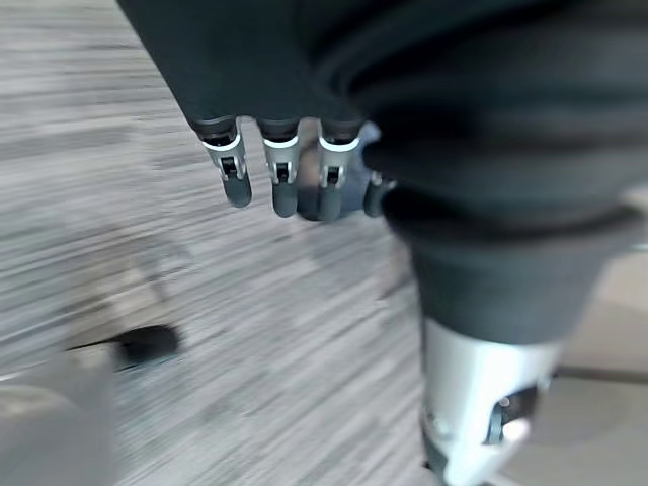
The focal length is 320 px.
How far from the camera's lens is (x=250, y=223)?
0.64m

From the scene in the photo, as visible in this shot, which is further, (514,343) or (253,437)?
(253,437)

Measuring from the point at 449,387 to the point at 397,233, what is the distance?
0.04 m

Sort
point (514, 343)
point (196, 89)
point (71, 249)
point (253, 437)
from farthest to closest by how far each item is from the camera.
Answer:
1. point (253, 437)
2. point (71, 249)
3. point (196, 89)
4. point (514, 343)

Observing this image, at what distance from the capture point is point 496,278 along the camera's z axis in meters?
0.06

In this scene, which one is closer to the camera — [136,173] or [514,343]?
[514,343]

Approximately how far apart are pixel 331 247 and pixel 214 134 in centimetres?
63.1

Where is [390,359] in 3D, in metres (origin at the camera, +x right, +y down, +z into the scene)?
(0.157, 0.260, 0.835)

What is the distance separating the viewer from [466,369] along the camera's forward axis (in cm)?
6.7

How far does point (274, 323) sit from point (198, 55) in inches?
24.45

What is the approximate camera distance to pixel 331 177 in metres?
0.14

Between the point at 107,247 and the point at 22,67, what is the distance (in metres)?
0.29

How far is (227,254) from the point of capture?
0.61 metres

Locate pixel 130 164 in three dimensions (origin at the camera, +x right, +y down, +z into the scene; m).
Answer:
(-0.334, -0.161, 0.529)

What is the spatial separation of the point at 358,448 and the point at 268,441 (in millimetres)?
244

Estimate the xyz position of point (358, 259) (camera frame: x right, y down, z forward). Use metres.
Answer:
(0.071, -0.004, 0.795)

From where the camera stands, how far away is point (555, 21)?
0.04m

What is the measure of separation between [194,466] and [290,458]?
191 millimetres

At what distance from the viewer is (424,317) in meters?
0.07

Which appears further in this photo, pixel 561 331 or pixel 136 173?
pixel 136 173

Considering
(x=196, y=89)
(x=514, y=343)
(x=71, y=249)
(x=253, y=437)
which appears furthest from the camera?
(x=253, y=437)

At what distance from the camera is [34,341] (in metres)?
0.45

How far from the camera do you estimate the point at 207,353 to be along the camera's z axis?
581 mm
